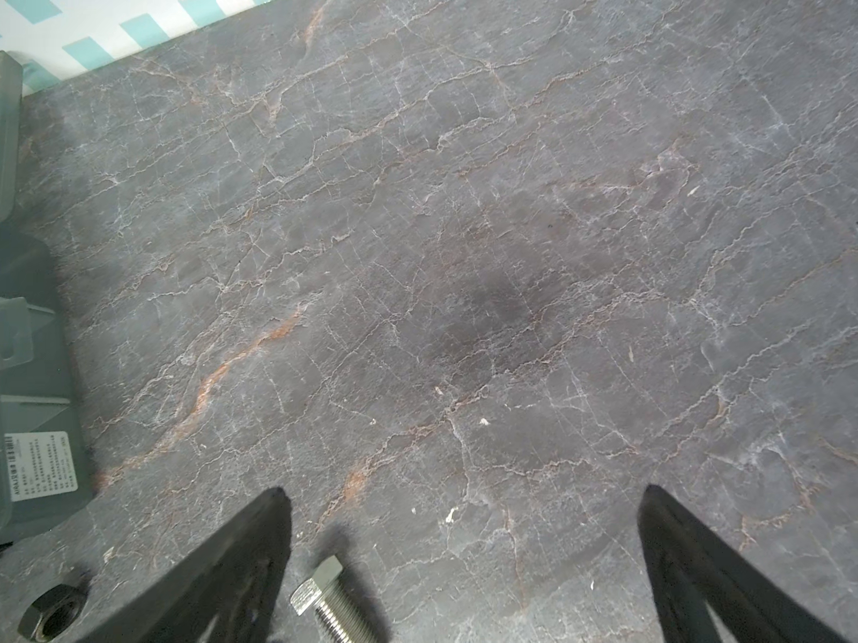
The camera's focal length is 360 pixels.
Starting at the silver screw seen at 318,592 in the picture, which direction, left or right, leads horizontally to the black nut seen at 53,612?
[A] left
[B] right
A
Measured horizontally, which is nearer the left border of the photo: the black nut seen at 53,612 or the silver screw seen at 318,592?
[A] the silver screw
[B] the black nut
B
